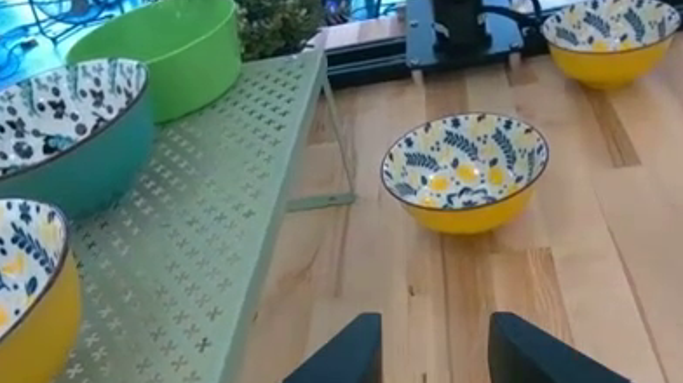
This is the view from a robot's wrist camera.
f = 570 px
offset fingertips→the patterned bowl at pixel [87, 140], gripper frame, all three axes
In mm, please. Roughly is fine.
Left: 151 mm, then up: 12 mm, then forward: 167 mm.

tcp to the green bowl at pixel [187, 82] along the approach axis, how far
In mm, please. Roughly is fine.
272 mm.

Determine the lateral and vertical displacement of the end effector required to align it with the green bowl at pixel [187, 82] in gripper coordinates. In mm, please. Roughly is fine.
Left: 138 mm, then up: 30 mm.

